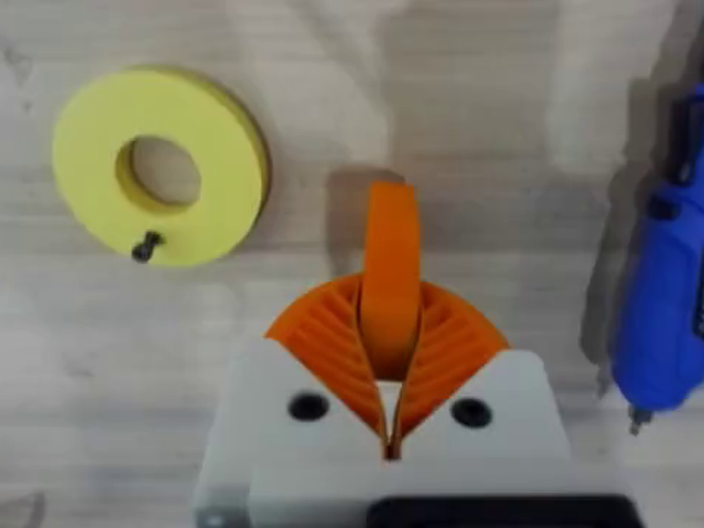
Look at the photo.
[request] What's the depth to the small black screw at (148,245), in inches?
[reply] 9.4
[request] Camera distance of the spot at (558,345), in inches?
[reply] 11.4
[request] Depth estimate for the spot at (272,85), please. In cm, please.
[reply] 23.0
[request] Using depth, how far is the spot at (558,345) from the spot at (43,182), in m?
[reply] 0.271
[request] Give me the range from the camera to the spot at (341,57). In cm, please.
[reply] 22.4
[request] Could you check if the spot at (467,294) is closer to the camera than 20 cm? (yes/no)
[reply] No.
